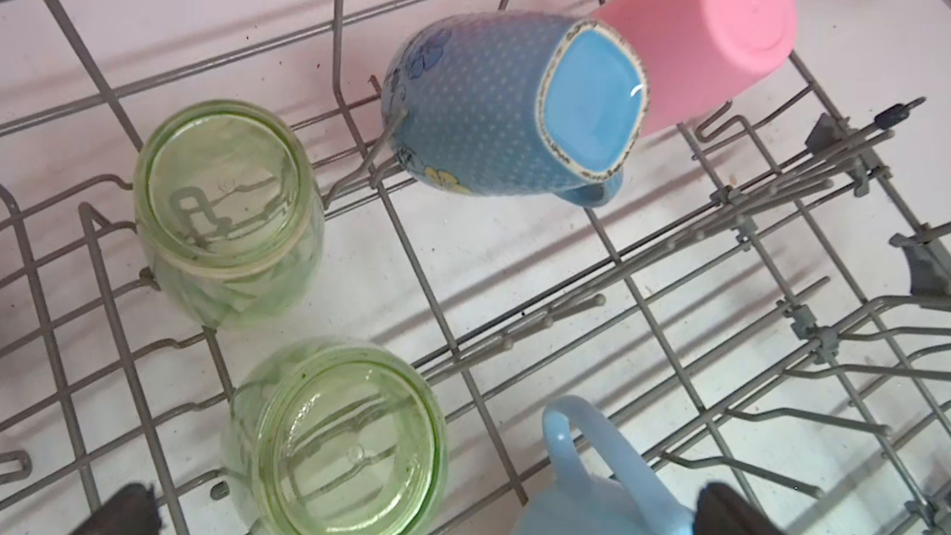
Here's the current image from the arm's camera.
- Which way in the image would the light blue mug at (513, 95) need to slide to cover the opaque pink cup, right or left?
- right
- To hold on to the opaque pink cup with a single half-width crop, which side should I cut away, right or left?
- left
